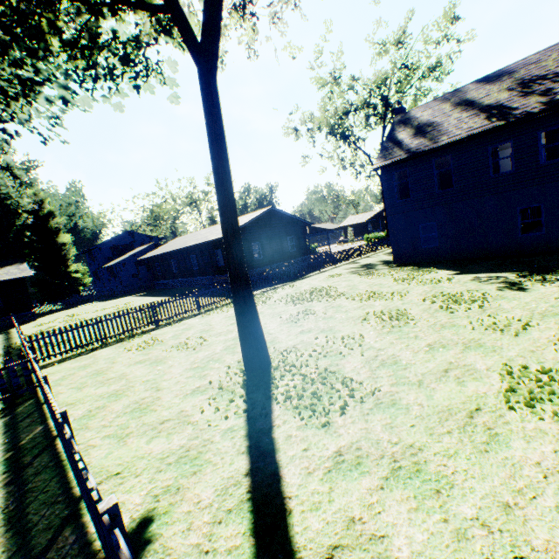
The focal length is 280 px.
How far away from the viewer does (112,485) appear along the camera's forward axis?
4148 mm

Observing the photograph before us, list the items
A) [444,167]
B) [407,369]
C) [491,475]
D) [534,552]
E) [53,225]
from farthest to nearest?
1. [53,225]
2. [444,167]
3. [407,369]
4. [491,475]
5. [534,552]

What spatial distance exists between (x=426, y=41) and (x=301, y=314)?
103ft

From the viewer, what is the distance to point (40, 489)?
14.2ft

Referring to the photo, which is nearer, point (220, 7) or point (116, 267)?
point (220, 7)

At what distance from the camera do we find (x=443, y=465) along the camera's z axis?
344 centimetres

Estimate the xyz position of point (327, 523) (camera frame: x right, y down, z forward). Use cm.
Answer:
(52, 263, 301)

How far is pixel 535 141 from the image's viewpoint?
1405cm

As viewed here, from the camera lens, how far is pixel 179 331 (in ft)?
41.5

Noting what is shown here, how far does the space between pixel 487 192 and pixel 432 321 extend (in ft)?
40.3

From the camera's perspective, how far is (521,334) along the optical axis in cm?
636

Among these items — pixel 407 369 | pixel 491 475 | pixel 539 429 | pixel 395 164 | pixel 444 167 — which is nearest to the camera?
pixel 491 475

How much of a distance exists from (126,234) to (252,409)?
52.7m

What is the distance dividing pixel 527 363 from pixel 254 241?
2315 cm

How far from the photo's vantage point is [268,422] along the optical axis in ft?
16.2

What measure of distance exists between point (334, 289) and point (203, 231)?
2282 centimetres

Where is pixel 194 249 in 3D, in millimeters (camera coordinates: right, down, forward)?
(-9098, -3219, 29859)

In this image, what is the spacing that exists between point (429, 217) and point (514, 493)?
1794 centimetres

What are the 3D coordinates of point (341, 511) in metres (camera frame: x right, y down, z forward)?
(0.69, 2.59, 3.12)

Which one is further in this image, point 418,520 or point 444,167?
point 444,167

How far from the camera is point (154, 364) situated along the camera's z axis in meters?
8.95

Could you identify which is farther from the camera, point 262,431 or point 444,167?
point 444,167

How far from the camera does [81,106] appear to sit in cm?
1077
